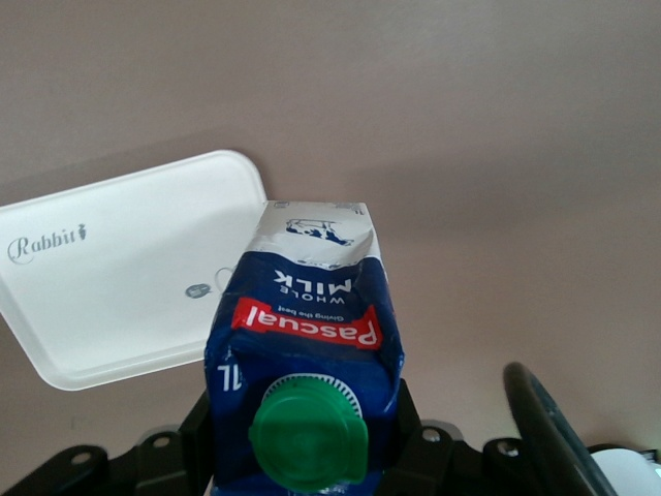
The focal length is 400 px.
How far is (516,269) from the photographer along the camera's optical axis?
46.4cm

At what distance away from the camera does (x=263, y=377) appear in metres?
0.125

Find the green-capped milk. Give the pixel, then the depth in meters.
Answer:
(305, 330), 0.139 meters

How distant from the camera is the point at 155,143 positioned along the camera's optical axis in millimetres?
386

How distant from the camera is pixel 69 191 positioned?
0.391 m

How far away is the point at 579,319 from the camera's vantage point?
1.625 feet

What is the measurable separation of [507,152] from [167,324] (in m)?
0.415

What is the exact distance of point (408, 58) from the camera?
0.378 meters

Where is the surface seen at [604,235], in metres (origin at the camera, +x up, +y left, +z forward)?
(0.017, -0.314, 0.457)

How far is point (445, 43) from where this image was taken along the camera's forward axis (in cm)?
37.6

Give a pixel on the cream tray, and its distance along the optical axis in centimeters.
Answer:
[115,269], 42.2 centimeters

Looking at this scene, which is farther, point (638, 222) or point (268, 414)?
point (638, 222)

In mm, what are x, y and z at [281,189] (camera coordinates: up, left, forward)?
(62, 53, 412)

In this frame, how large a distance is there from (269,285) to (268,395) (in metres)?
0.050

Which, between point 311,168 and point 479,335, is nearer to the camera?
point 311,168

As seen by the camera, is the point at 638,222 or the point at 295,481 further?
the point at 638,222

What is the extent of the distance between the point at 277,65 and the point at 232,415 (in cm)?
33.4

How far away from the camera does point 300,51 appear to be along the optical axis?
1.210 ft

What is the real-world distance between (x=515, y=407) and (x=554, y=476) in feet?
0.050
